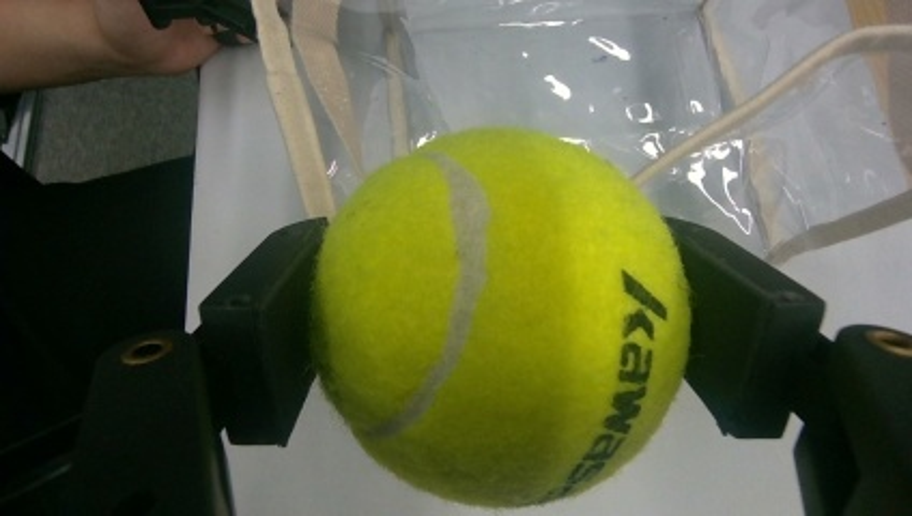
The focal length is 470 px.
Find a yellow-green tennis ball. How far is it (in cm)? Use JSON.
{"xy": [502, 310], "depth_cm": 6.6}
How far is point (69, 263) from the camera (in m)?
0.41
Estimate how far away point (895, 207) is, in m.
0.19
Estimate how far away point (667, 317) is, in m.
0.07
